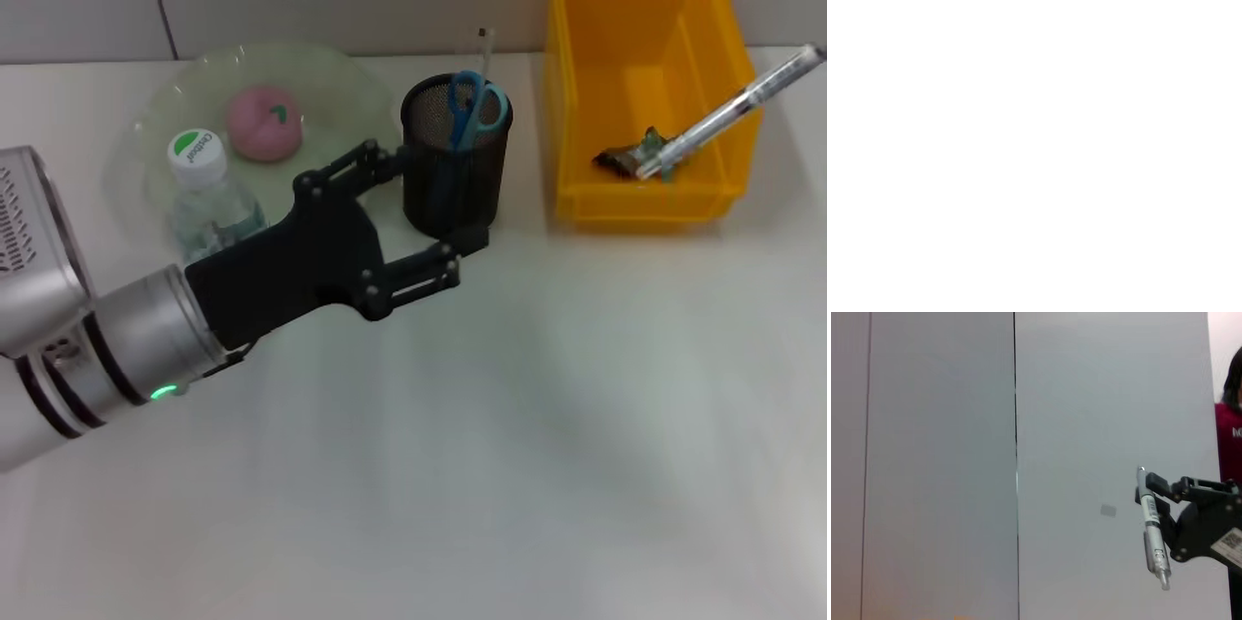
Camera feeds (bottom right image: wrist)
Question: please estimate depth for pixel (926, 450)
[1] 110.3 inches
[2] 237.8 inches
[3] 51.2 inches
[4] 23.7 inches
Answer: [4] 23.7 inches

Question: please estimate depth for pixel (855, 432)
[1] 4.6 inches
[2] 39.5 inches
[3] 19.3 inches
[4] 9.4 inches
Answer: [3] 19.3 inches

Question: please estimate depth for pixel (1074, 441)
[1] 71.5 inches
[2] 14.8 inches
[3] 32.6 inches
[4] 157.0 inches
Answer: [3] 32.6 inches

